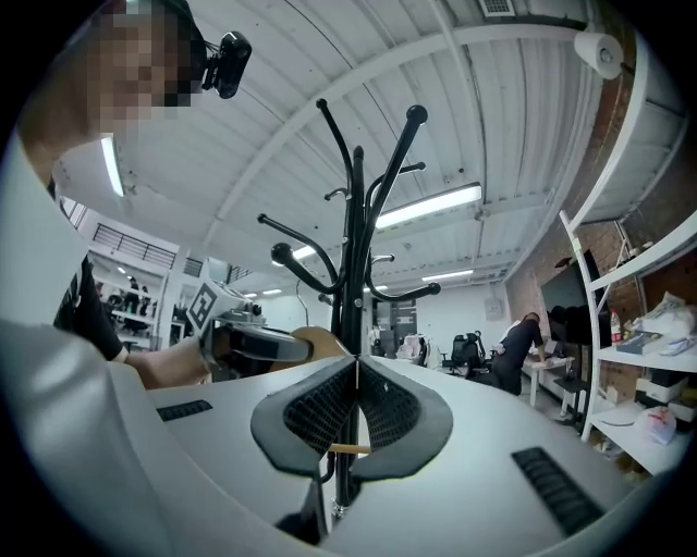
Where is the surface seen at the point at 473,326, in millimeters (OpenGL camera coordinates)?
(3430, -1439, -4031)

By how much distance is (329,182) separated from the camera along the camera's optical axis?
5.821 feet

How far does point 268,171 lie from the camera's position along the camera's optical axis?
1578 millimetres

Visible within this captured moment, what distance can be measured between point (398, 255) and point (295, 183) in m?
2.59

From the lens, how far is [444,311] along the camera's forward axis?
4538 mm

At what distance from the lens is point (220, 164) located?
137.6 centimetres

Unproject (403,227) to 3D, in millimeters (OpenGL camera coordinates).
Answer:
(789, 794, -2516)

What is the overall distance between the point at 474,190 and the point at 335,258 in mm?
2637

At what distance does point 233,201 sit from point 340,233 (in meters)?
1.72

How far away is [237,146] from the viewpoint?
1.21m

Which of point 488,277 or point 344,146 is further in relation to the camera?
point 488,277

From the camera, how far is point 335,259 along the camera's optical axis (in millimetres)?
3419

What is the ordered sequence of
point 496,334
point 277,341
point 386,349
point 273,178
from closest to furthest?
point 277,341
point 273,178
point 386,349
point 496,334

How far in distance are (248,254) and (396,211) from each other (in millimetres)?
3676

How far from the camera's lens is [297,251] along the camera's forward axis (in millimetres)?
2593

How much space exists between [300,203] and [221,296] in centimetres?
229.8

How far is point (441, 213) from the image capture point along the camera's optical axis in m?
2.18

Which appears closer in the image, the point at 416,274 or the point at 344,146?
the point at 344,146

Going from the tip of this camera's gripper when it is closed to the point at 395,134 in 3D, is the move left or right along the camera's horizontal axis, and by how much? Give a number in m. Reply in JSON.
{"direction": "right", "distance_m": 0.382}

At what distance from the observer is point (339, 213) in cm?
233.7

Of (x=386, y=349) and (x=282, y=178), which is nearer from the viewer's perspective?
(x=282, y=178)

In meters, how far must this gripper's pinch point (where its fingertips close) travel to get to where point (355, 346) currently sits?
0.11

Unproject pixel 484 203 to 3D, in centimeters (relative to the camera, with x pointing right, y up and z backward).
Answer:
(182.6, 103.4, -184.2)

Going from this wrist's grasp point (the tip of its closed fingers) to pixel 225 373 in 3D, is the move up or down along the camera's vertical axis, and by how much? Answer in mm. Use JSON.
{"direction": "down", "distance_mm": 70}

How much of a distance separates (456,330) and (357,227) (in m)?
5.21

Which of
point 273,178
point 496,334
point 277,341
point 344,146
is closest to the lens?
point 277,341

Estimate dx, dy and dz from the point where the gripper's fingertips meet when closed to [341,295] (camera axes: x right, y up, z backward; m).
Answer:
(-0.011, 0.027, -0.126)
